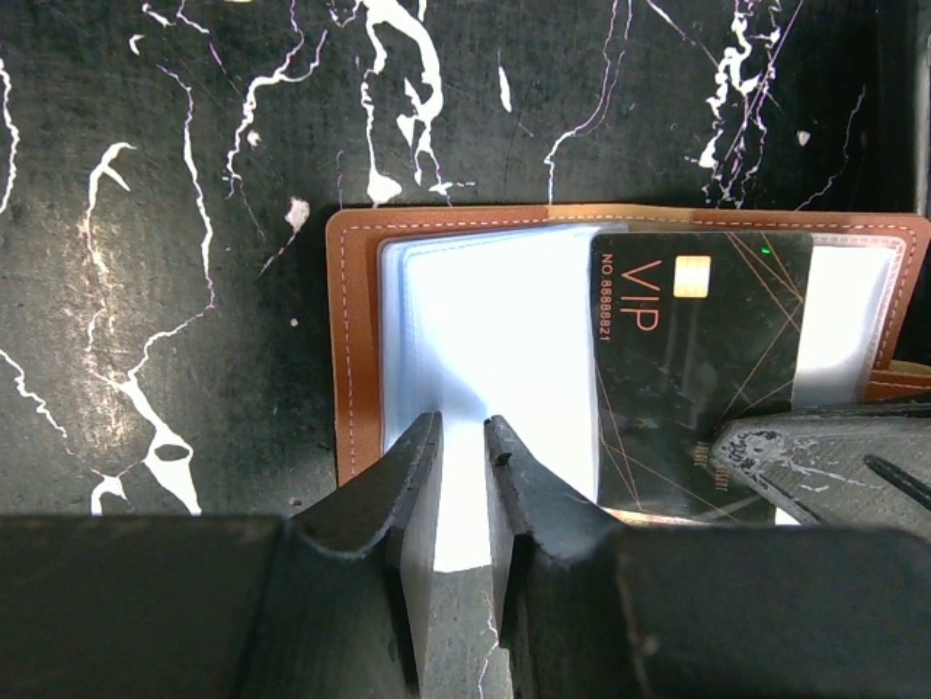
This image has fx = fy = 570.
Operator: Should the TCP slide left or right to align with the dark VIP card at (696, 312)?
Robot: right
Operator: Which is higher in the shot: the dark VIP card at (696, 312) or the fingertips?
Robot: the dark VIP card at (696, 312)
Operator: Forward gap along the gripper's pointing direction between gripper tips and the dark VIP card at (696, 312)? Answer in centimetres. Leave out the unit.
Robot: 2.3
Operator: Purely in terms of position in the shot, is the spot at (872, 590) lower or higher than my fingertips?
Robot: lower
